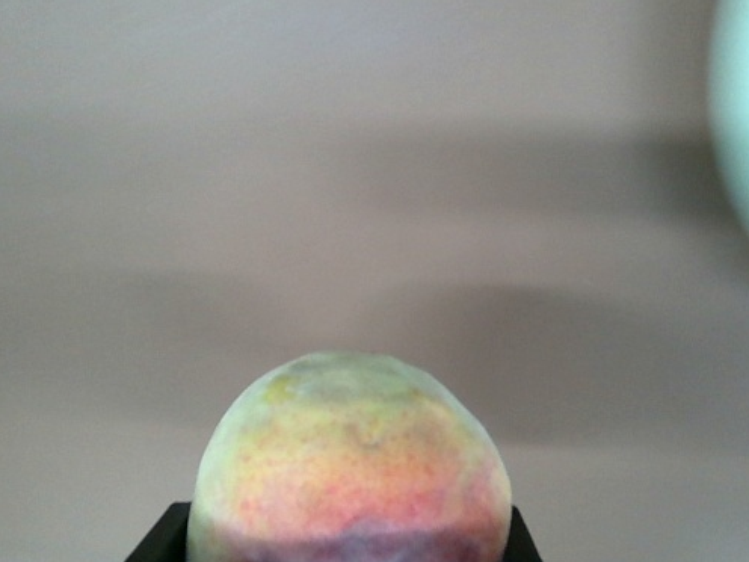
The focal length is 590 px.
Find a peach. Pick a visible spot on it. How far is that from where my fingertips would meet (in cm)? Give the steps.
Where the fingertips would meet: pixel (348, 526), depth ≈ 16.4 cm
Peach: pixel (348, 470), depth ≈ 11.3 cm
Forward = object depth − fingertip depth = 11.3 − 16.4 = -5.1 cm
Right of the fingertips ≈ 0.3 cm
Down from the fingertips ≈ -2.9 cm
Distance = √(forward² + right² + down²) = √((-5.1)² + 0.3² + (-2.9)²) = 5.9 cm
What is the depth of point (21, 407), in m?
0.305
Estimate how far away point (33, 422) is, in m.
0.308
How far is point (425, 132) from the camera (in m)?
0.236
